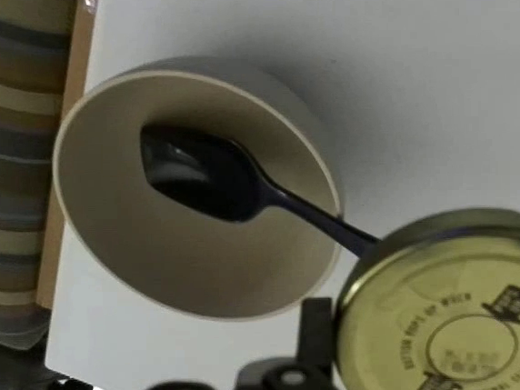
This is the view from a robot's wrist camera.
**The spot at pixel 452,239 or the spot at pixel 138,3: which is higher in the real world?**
spot at pixel 452,239

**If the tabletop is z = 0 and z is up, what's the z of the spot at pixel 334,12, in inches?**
0.0

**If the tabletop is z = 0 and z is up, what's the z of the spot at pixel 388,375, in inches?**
8.8

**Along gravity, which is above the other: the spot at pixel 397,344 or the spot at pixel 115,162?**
spot at pixel 397,344

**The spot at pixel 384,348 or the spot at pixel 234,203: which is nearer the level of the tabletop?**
spot at pixel 234,203

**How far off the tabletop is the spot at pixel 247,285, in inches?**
2.2

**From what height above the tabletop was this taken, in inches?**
13.2

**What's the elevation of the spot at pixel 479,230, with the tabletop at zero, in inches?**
8.3

